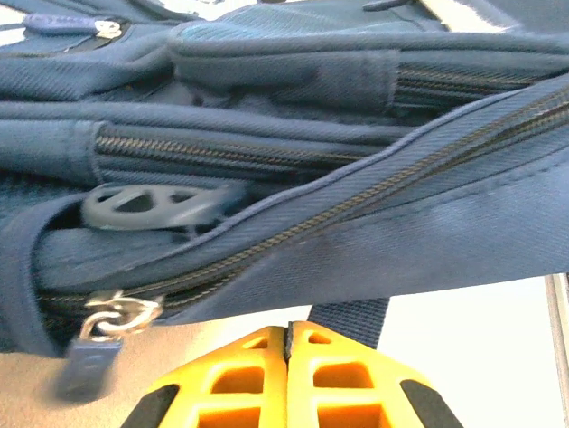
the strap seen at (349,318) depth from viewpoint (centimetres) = 10.7
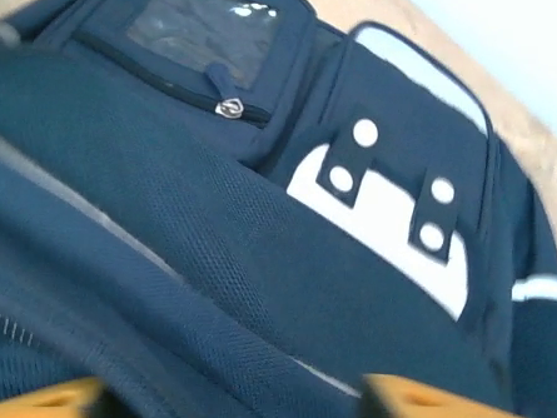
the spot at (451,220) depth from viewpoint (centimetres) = 27.7
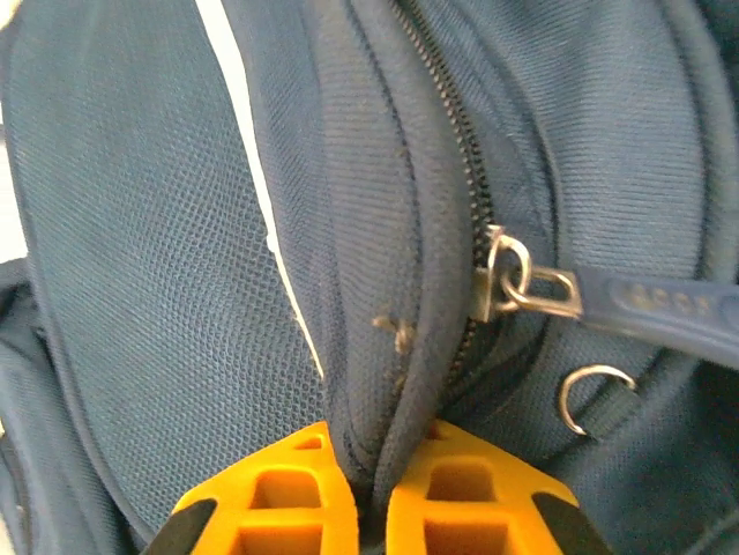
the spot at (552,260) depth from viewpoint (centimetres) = 9.7
